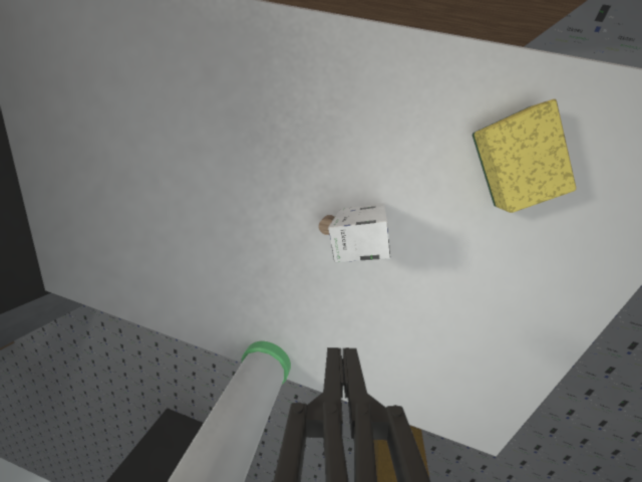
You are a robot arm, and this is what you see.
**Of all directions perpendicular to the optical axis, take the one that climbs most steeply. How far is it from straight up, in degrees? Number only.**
67

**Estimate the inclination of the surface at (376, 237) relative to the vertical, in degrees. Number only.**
90

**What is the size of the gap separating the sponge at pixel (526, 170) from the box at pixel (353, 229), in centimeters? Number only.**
11.4

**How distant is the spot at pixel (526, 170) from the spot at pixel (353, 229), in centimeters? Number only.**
18.0

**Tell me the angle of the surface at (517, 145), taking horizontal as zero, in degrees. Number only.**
0

